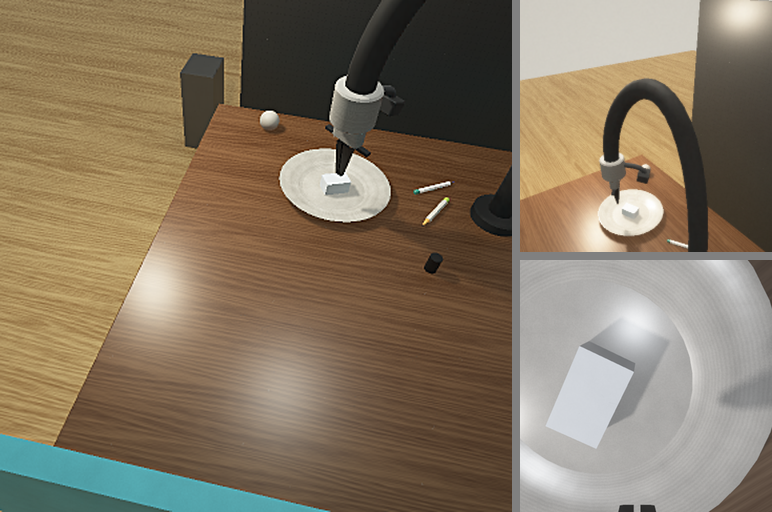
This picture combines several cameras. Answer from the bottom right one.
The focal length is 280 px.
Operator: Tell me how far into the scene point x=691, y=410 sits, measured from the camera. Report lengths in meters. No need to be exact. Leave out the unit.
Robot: 0.17
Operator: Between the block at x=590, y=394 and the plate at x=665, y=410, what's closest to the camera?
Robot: block
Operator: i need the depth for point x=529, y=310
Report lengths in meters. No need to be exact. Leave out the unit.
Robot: 0.15
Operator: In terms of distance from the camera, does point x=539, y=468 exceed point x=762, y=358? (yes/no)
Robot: Yes
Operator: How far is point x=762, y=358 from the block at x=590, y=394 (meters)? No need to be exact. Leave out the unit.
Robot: 0.09
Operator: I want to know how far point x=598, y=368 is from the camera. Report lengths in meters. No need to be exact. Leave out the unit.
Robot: 0.13
